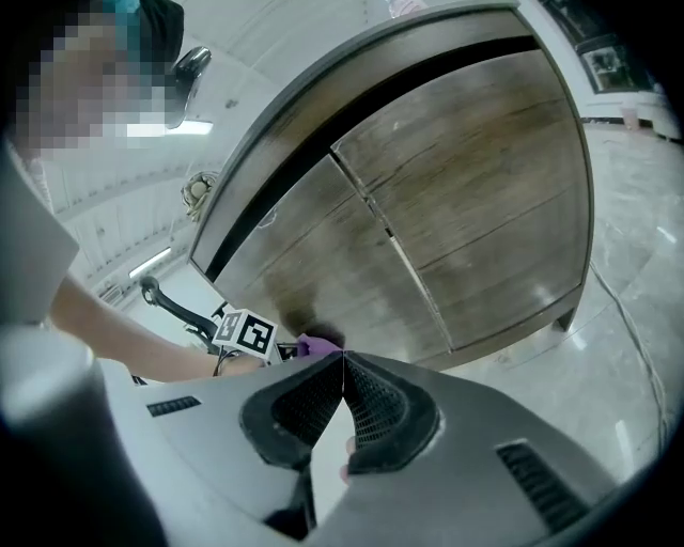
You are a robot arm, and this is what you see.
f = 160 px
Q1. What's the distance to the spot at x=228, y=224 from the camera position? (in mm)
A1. ~231 mm.

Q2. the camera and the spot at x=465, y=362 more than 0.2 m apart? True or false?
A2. True.

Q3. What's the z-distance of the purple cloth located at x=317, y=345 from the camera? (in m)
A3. ~0.327 m.

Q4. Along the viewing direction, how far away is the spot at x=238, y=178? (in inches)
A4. ~7.4 in.

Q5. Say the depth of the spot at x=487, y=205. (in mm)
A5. ~156 mm.

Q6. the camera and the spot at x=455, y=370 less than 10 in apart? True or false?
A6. False.

